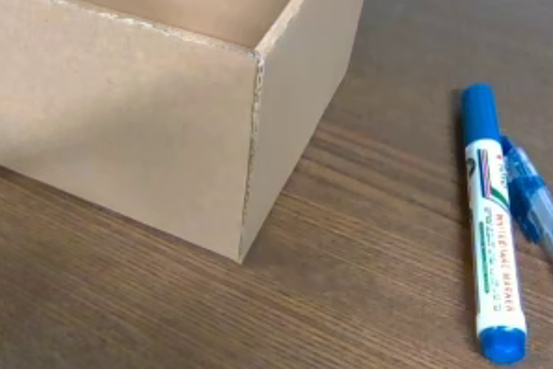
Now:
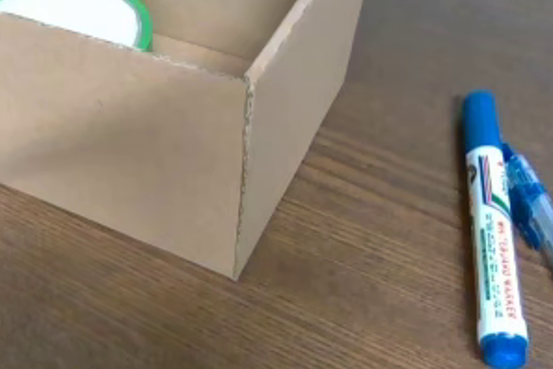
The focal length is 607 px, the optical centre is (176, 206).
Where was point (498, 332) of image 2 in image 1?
[496, 326]
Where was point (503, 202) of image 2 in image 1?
[502, 195]
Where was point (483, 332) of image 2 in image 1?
[481, 326]
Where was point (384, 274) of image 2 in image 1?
[383, 268]
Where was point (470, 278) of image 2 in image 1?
[468, 272]
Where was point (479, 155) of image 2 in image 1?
[478, 148]
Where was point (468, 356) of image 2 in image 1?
[467, 350]
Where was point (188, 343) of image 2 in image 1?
[187, 338]
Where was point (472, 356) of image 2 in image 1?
[470, 350]
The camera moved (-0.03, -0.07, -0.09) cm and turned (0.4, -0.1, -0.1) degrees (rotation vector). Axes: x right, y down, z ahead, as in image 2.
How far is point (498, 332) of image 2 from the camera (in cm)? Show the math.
In image 1: (496, 326)
Lens distortion: small
Without the rotation = (496, 326) rotated by (-0.4, 0.1, 0.1) degrees = (498, 331)
Disparity in y = 331 − 332 = -1 px, too small to triangulate
Estimated depth ≈ 21.2 cm
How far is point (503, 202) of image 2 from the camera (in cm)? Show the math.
In image 1: (502, 195)
Lens distortion: small
Without the rotation = (502, 195) rotated by (-0.4, 0.1, 0.1) degrees = (503, 200)
Disparity in y = 200 − 202 = -2 px, too small to triangulate
Estimated depth ≈ 24.6 cm
